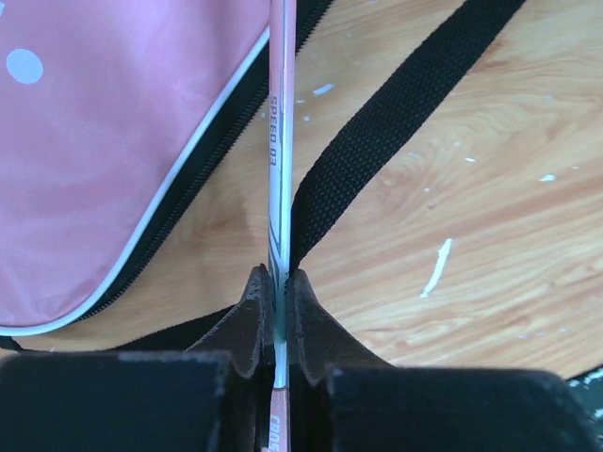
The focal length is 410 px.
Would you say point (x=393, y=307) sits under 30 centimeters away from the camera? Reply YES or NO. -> YES
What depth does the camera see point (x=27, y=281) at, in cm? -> 14.6 centimeters from the camera.
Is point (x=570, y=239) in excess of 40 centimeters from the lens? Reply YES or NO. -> NO
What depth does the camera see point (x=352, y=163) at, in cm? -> That's 13.6 centimeters.
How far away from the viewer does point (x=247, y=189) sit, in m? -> Estimated at 0.173 meters.
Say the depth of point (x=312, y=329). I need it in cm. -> It's roughly 9.1 centimeters from the lens.
